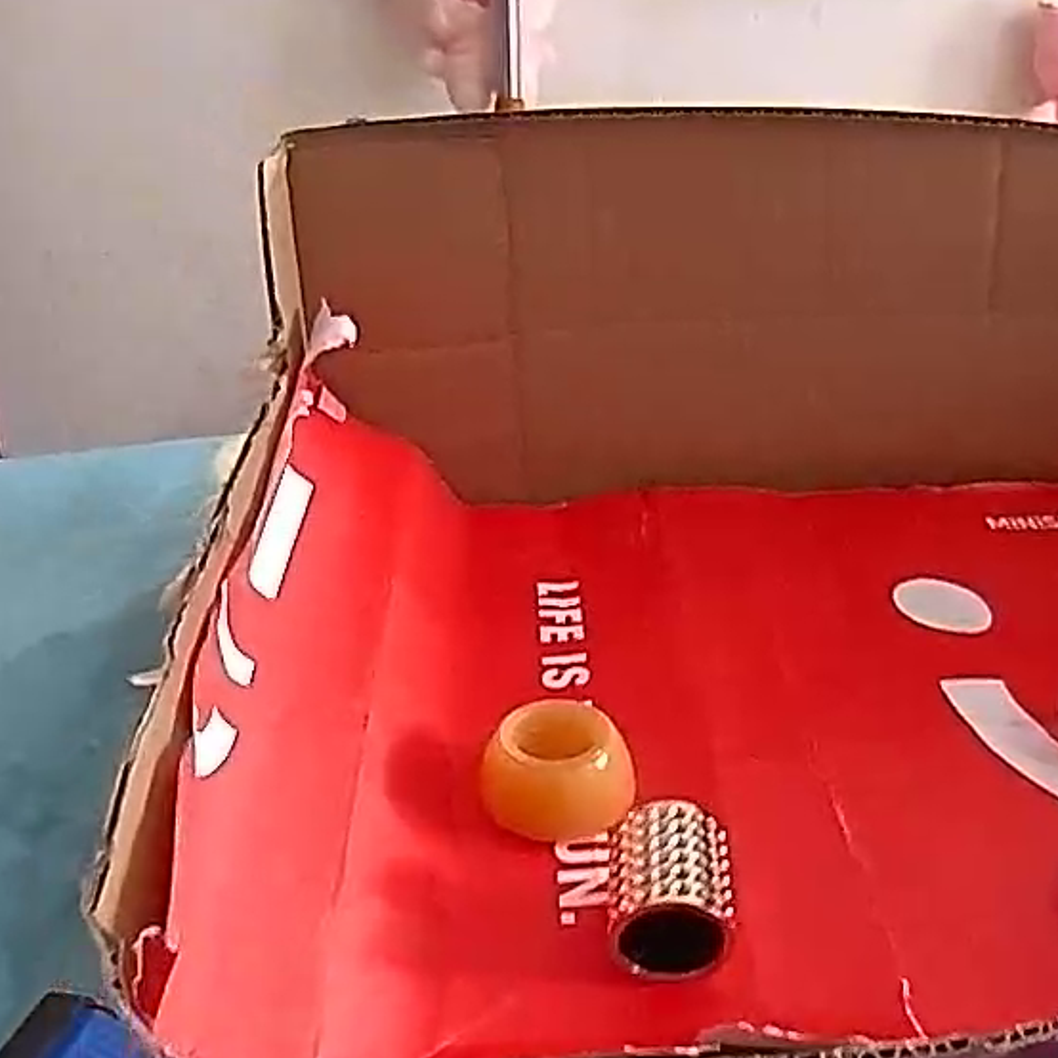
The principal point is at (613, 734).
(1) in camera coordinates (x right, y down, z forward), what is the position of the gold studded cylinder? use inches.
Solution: (0.5, 1.4, 9.3)
